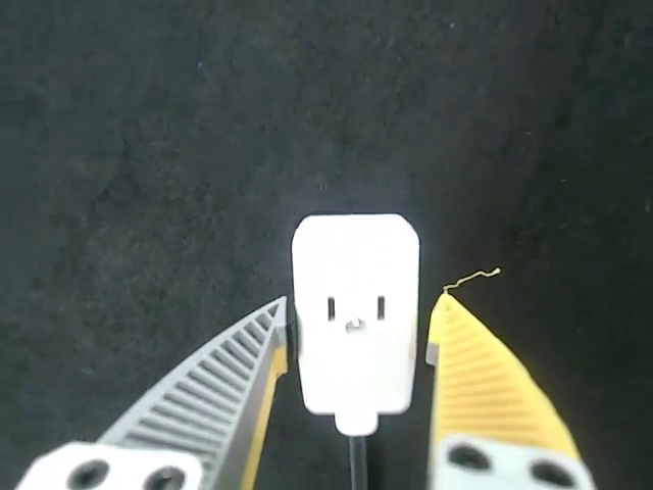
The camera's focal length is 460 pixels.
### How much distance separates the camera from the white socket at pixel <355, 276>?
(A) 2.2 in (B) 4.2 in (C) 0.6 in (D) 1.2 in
B

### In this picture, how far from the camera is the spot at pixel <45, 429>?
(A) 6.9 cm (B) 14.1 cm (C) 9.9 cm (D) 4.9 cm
B

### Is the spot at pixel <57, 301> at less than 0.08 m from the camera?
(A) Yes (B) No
B

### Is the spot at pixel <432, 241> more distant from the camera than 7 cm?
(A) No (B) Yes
B

